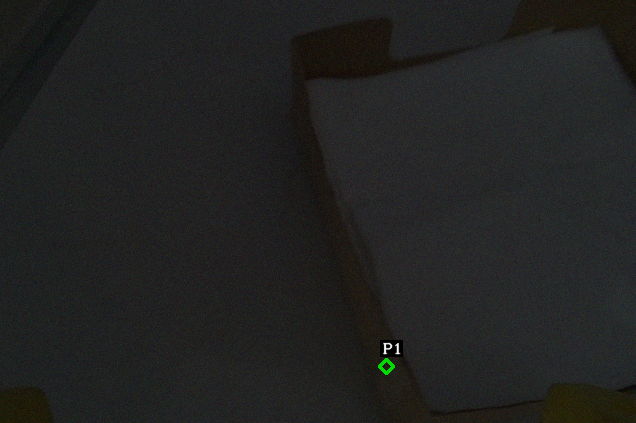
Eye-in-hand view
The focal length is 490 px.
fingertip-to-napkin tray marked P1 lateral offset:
Right by 36 mm.
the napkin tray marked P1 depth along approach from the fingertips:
77 mm.
